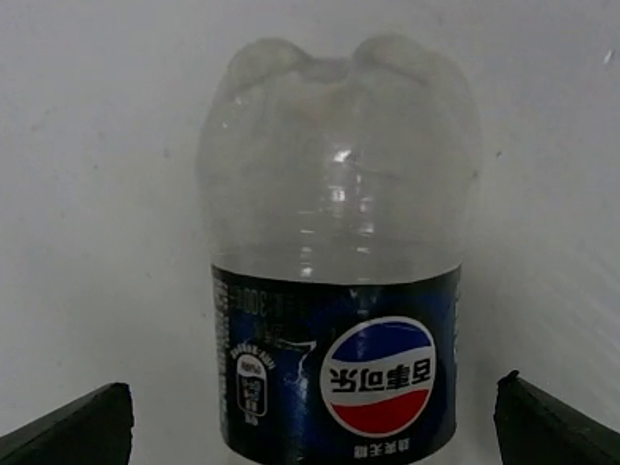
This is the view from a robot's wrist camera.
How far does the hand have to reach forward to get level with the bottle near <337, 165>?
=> 0.022 meters.
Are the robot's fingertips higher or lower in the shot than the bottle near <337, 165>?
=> Lower.
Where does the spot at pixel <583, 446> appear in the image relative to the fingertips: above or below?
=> Below.
